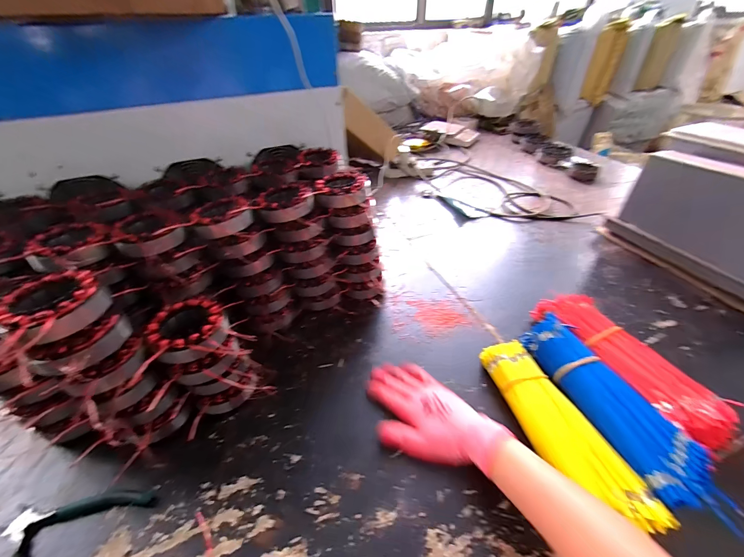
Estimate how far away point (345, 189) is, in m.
0.515
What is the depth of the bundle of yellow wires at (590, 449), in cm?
40.4
